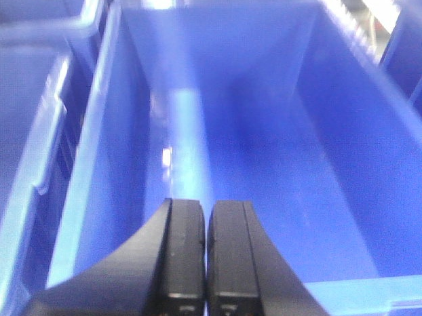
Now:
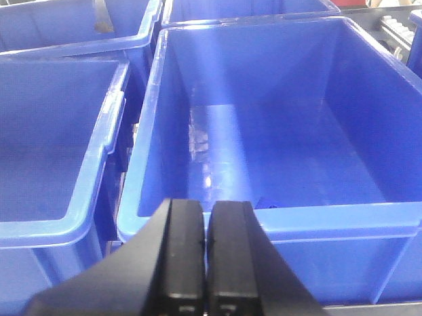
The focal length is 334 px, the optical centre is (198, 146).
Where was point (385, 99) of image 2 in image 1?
[361, 108]
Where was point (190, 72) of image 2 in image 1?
[149, 56]
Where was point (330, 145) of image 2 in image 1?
[299, 145]
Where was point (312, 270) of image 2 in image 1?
out of view
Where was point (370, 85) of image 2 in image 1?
[347, 88]
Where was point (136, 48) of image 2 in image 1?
[79, 33]
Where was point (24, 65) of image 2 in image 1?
out of view
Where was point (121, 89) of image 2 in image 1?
[59, 94]
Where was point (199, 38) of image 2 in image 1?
[159, 17]
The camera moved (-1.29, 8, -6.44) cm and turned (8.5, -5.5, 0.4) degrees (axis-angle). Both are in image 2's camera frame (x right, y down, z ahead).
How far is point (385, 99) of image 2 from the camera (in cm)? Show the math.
Same point in image 1: (361, 108)
Lens distortion: small
Without the rotation = (361, 108) rotated by (-8.5, 5.5, -0.4) degrees = (401, 156)
Disparity in y = 156 − 99 = 57 px
Pixels from centre = 156 − 146 = 10 px
Depth = (focal length × move down − pixels from centre × move ahead) ÷ disparity = (334 × 8 − 10 × (-6.44)) ÷ 57 = (2672 − (-64.4)) ÷ 57 = 2736.4 ÷ 57 = 48.0 cm
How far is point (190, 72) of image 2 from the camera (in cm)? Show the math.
Same point in image 1: (149, 56)
Lens distortion: small
Without the rotation = (149, 56) rotated by (-8.5, 5.5, -0.4) degrees = (182, 108)
Disparity in y = 108 − 72 = 36 px
Pixels from centre = 108 − 146 = -38 px
Depth = (focal length × move down − pixels from centre × move ahead) ÷ disparity = (334 × 8 − (-38) × (-6.44)) ÷ 36 = (2672 − 244.72) ÷ 36 = 2427.28 ÷ 36 = 67.4 cm
